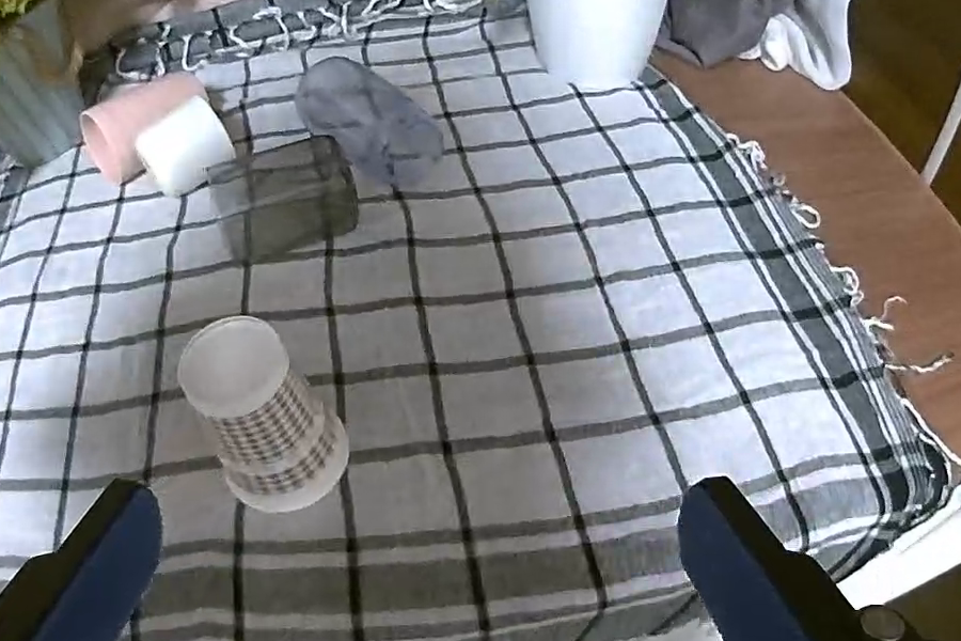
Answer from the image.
Question: The cloth at pixel x=596, y=313: which way does the cup at pixel x=281, y=443 have to move to get there, right or left? Return JSON.
Answer: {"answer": "right"}

Question: Does the cup at pixel x=281, y=443 measure under 86 millimetres across? Return JSON.
Answer: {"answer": true}

Question: Compared to the cup at pixel x=281, y=443, is the cloth at pixel x=596, y=313 down or up on screen? Return JSON.
Answer: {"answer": "up"}

